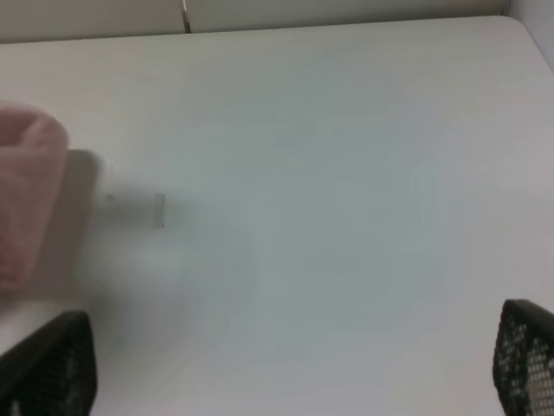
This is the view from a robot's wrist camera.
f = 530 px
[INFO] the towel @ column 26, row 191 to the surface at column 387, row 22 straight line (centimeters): 48.9
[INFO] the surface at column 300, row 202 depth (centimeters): 49.3
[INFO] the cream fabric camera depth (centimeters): not in view
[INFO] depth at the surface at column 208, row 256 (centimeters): 45.5
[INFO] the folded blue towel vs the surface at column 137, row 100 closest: not in view
